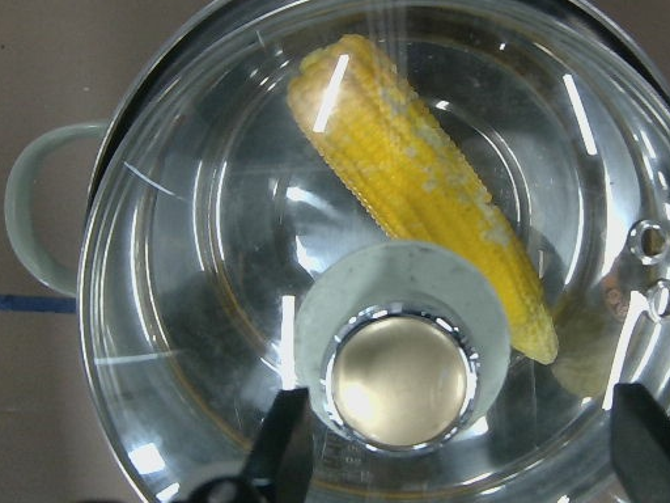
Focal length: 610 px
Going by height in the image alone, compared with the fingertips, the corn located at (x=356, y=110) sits higher.
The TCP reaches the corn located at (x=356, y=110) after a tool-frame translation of 3.6 centimetres to the left, 7.9 centimetres up and 10.3 centimetres forward.
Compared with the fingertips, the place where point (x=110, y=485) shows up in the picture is lower.
